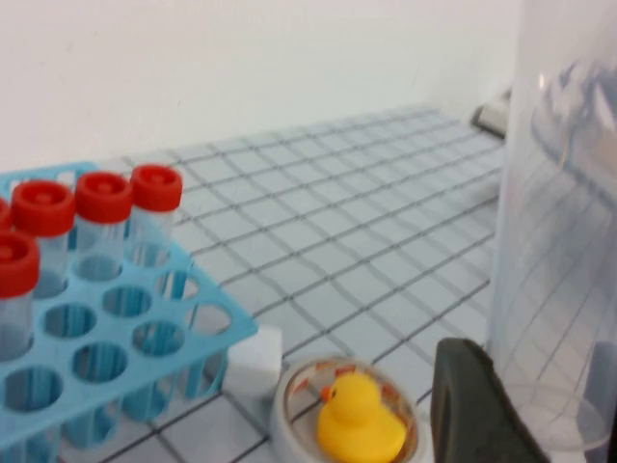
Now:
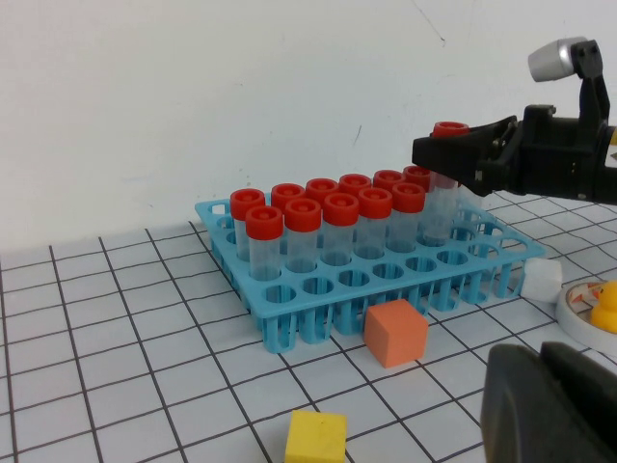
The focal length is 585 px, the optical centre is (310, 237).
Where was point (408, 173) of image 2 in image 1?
[15, 200]
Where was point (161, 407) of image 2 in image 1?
out of view
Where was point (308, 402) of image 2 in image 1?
out of view
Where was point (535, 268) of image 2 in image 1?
[244, 349]
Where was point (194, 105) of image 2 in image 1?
out of view
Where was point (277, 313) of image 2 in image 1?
out of view
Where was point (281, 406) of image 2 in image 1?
out of view
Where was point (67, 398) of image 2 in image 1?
out of view
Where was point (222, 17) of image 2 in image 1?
out of view
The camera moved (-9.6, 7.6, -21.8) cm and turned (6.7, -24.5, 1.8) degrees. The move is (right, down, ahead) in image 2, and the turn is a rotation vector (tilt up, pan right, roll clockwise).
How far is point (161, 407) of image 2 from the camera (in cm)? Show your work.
In image 1: out of view, so can't triangulate
Depth ≈ 39.3 cm
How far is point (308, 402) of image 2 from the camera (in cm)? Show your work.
In image 1: out of view, so can't triangulate
Depth ≈ 40.5 cm
